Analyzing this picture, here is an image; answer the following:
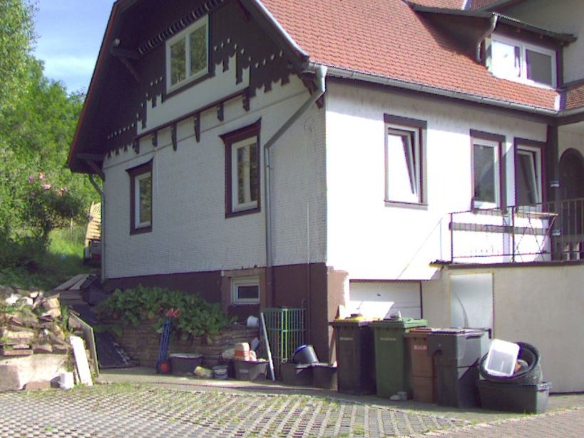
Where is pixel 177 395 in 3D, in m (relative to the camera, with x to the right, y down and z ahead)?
(-1.53, 2.29, 9.32)

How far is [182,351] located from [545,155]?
8.57m

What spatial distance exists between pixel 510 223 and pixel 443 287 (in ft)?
7.06

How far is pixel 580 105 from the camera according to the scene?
15.3 metres

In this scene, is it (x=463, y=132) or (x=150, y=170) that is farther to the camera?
(x=150, y=170)

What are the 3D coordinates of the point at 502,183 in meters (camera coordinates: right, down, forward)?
(3.97, -0.62, 14.96)

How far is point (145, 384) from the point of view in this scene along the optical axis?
10381mm

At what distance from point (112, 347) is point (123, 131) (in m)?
6.46

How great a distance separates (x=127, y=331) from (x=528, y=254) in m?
8.05

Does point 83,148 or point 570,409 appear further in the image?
point 83,148

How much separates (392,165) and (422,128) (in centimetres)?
97

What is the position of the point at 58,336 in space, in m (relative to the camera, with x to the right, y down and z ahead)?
(-3.72, 1.80, 10.84)

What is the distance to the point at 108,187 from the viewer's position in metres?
18.2

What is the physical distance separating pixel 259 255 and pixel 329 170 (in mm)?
2199

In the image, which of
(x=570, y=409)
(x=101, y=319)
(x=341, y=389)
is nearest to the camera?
(x=570, y=409)

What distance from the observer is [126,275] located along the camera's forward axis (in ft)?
56.4

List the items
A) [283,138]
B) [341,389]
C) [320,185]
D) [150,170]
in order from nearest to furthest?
[341,389]
[320,185]
[283,138]
[150,170]

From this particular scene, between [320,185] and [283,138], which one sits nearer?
[320,185]

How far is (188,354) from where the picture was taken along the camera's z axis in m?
11.8

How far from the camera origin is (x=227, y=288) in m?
13.9

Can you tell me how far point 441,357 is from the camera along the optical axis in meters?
9.21

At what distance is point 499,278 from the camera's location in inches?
503

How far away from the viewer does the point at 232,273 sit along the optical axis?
1383 cm
